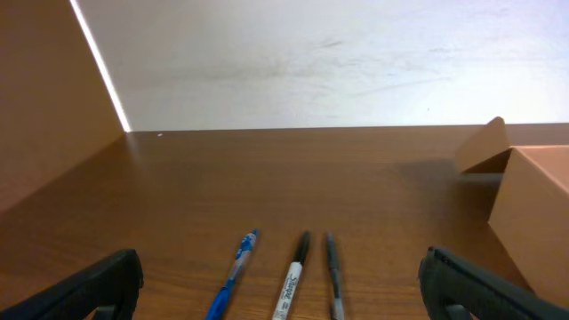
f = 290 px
Decreasing the gripper's distance from the blue pen at pixel (x=242, y=253) requires a lateral move to the left.
The black-capped white marker at pixel (x=293, y=276) reaches the blue pen at pixel (x=242, y=253) after moving, by the camera's directions, 5.6 centimeters to the left, 1.0 centimeters up and 3.6 centimeters forward.
